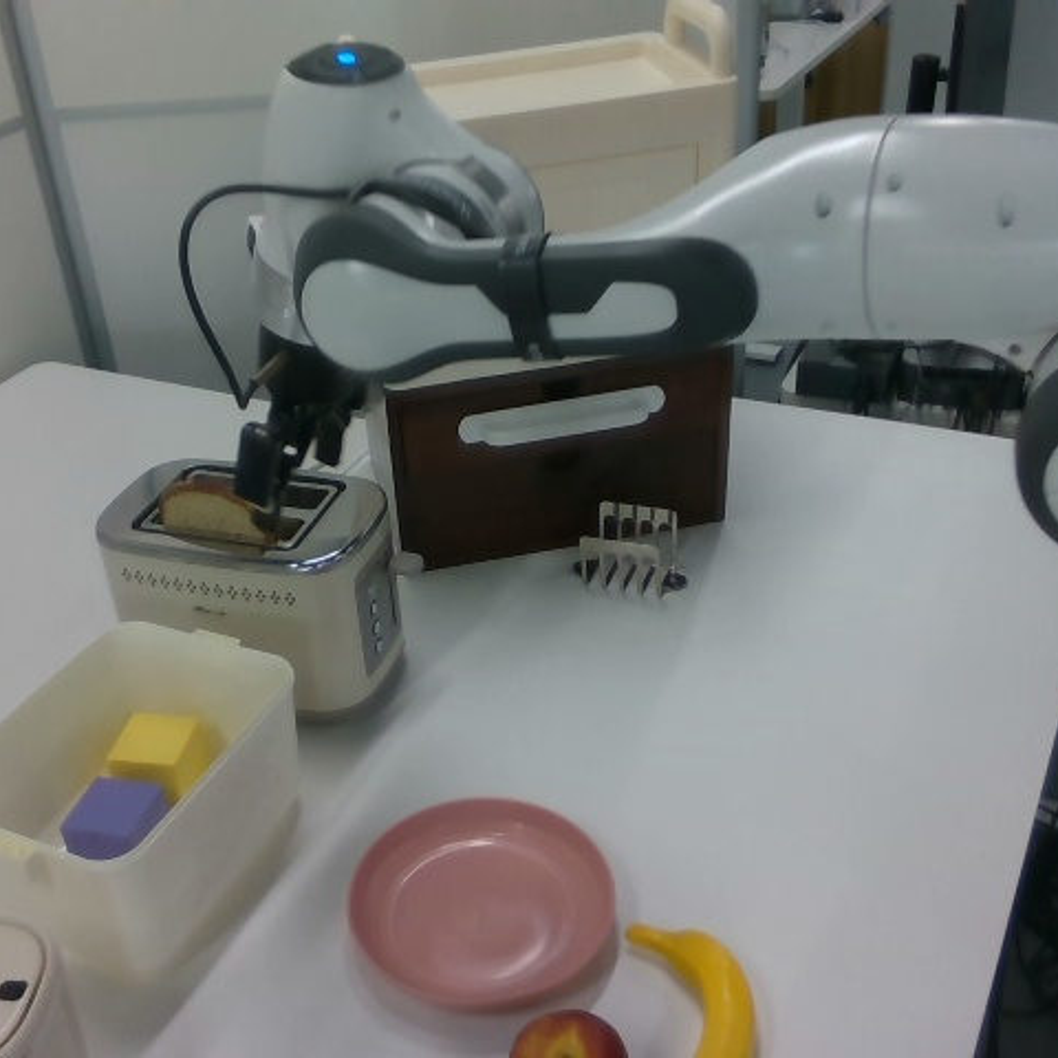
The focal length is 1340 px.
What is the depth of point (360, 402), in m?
1.031
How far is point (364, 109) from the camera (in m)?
0.769
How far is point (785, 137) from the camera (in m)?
0.680
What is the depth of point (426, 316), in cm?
71.2
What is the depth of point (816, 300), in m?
0.662
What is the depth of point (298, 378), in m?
0.904
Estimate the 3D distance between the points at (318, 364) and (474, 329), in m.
0.211
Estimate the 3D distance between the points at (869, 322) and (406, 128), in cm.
28.6
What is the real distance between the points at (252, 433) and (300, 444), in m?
0.047
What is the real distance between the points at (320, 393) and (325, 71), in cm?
22.2
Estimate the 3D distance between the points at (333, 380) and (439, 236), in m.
0.212
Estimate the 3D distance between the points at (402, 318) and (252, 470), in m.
0.247
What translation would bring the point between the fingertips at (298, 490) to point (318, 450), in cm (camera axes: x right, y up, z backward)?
1.3, 3.2, -2.7
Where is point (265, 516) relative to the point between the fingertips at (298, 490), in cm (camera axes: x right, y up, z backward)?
-1.9, -2.1, 5.3
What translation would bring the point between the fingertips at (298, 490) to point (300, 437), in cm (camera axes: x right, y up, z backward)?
0.8, 3.5, 7.4
